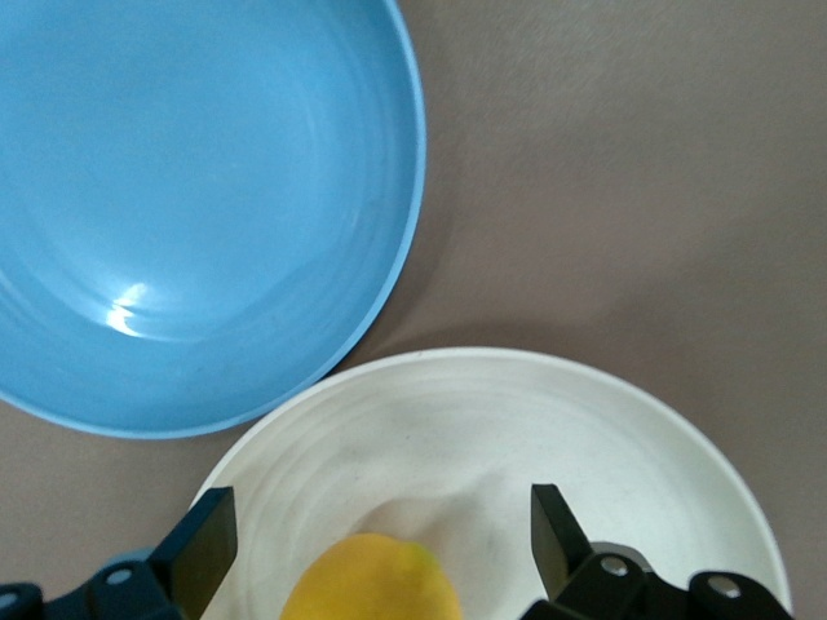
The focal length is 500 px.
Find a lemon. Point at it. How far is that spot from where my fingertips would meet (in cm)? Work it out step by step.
Where the fingertips would meet: at (383, 494), depth ≈ 16.4 cm
Lemon: at (371, 575), depth ≈ 16.2 cm
Ahead = object depth - fingertip depth = 16.2 - 16.4 = -0.2 cm
Right of the fingertips ≈ -0.4 cm
Down from the fingertips ≈ 2.6 cm
Total distance = sqrt(ahead^2 + right^2 + down^2) = sqrt((-0.2)^2 + (-0.4)^2 + 2.6^2) = 2.6 cm
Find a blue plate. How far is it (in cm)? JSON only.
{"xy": [213, 158], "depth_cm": 18.5}
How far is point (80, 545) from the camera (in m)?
0.218
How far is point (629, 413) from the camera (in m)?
0.173
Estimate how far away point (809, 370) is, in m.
0.184
